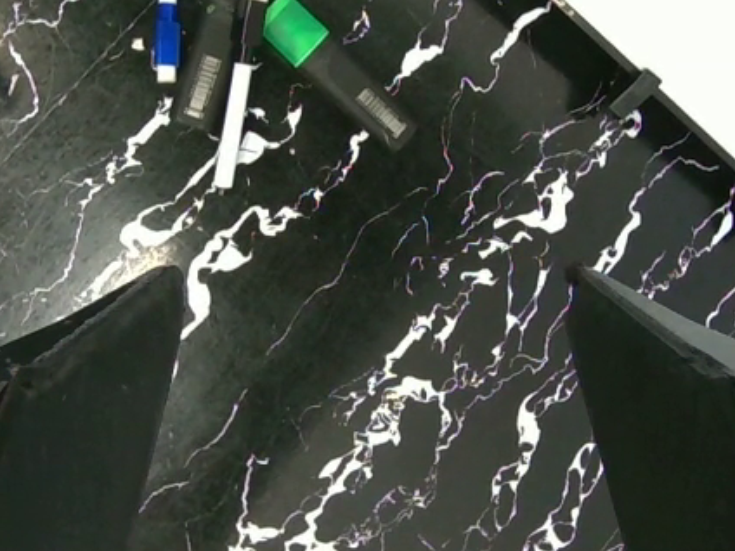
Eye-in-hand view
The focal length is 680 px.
**Looking at this picture, how long is the green-capped marker at (295,32)?**
In real life, the green-capped marker at (295,32) is about 104 mm long.

**What's the minimum gripper opening that fits around the green-capped marker at (295,32)?**
The physical width of the green-capped marker at (295,32) comes out to 23 mm.

**i need the depth for the green-capped marker at (295,32)**
The z-distance from the camera to the green-capped marker at (295,32) is 363 mm.

